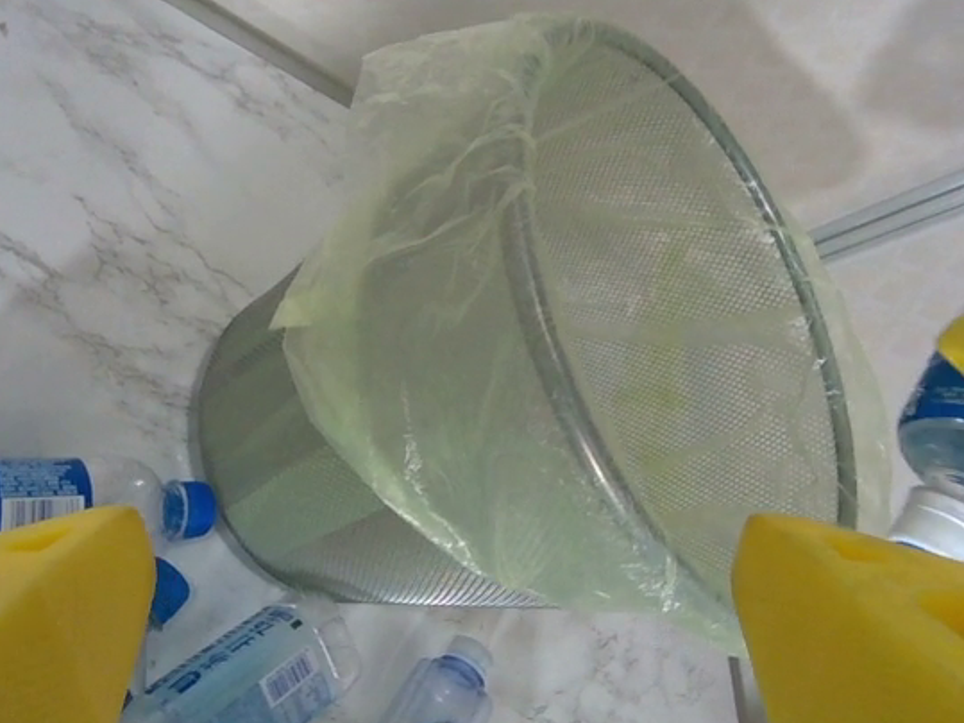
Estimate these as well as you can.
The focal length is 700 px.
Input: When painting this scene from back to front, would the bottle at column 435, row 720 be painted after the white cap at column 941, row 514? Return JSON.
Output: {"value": "no"}
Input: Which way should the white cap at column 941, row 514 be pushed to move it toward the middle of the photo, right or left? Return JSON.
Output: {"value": "left"}
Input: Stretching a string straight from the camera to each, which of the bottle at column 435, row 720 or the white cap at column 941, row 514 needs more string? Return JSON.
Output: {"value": "the bottle"}
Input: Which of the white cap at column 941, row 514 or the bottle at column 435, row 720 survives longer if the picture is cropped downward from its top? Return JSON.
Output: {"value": "the bottle"}
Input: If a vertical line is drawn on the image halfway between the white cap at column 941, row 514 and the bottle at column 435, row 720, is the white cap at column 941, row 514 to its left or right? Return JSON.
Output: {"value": "right"}
